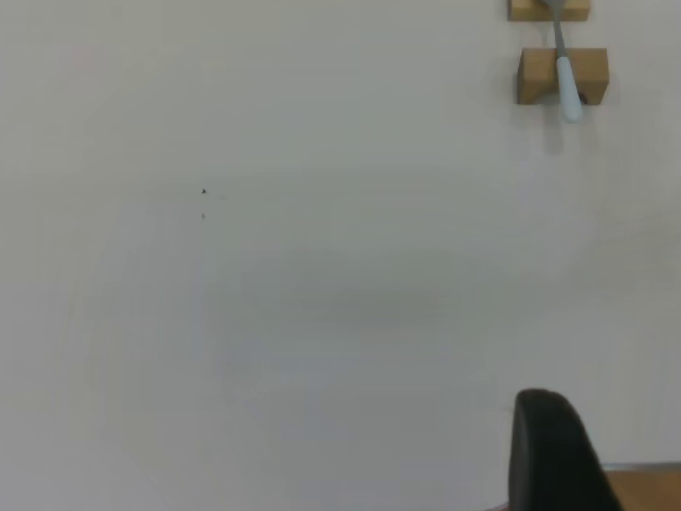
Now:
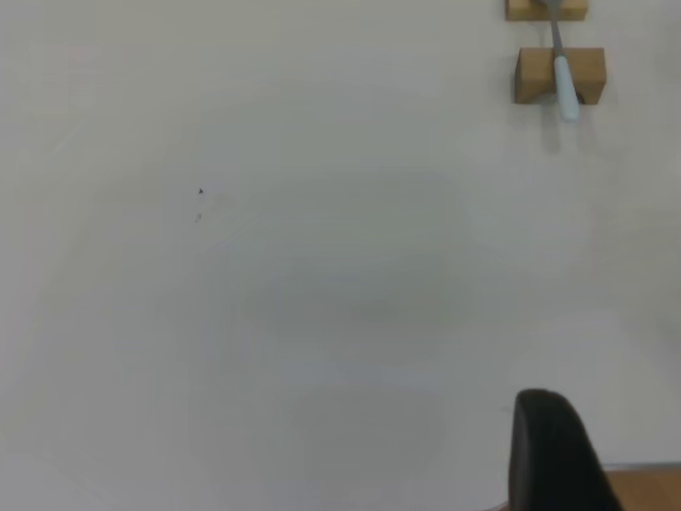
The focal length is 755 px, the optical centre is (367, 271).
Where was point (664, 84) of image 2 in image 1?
[666, 85]
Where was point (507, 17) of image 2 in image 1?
[509, 18]
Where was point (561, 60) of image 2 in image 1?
[564, 60]
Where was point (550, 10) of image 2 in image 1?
[552, 10]
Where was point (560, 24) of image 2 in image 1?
[562, 24]
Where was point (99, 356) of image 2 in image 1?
[103, 356]
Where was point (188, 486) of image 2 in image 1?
[191, 486]
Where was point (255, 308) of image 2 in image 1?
[258, 308]
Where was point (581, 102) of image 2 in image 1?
[584, 102]
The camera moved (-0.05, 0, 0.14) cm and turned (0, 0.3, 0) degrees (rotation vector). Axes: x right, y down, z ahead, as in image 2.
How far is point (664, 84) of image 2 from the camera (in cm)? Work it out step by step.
Match in image 1: (666, 85)
Lens distortion: small
With the camera's turn undone = (666, 85) rotated by (0, -0.3, 0) degrees = (661, 85)
Parallax in x = 661 − 664 = -3 px, too small to triangulate
Depth ≈ 57.6 cm
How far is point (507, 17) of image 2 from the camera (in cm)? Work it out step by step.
Match in image 1: (509, 18)
Lens distortion: small
With the camera's turn undone = (509, 18) rotated by (0, -0.3, 0) degrees = (505, 18)
Parallax in x = 505 − 507 = -2 px, too small to triangulate
Depth ≈ 60.9 cm
